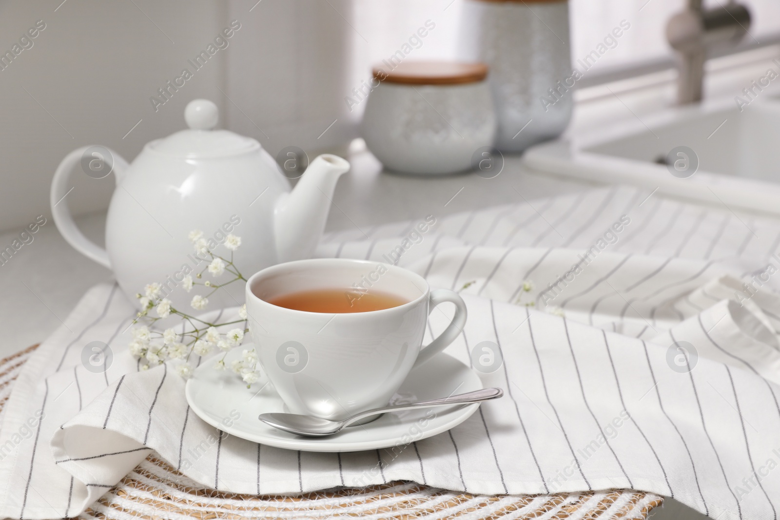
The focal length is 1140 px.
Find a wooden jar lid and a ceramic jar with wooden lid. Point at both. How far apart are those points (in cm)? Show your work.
Wooden jar lid: pixel (431, 72), depth ≈ 115.8 cm
Ceramic jar with wooden lid: pixel (428, 116), depth ≈ 113.7 cm
Offset in the image plane ≈ 4.7 cm
Depth offset = 115.8 - 113.7 = 2.1 cm
Distance = √(offset in the image plane² + depth offset²) = √(4.7² + 2.1²) = 5.1 cm
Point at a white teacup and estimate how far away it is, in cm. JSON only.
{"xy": [342, 339], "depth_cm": 56.2}
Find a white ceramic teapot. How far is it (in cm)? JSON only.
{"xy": [203, 204], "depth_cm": 72.0}
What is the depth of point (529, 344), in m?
0.682
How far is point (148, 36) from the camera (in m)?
1.014
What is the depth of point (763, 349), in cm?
70.6
